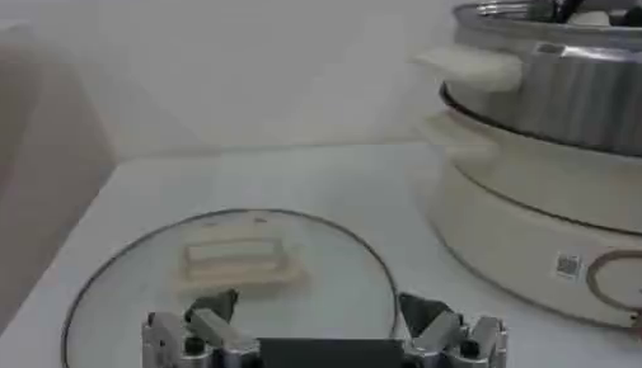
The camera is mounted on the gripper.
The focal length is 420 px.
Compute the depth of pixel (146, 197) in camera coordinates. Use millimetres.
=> 546 mm
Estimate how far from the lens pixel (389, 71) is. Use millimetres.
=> 638 mm
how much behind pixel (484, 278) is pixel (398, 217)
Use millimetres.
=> 96 mm
